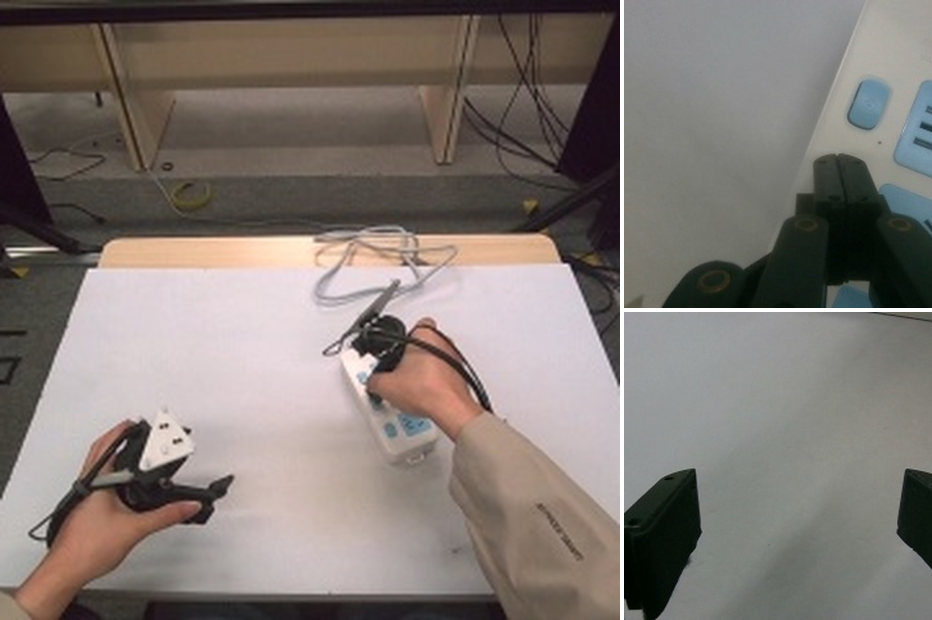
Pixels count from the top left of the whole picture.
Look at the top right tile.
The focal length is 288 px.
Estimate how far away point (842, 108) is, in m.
0.112
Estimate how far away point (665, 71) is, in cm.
14.6
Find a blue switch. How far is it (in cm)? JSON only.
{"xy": [869, 105], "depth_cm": 11.0}
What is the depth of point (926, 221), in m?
0.109
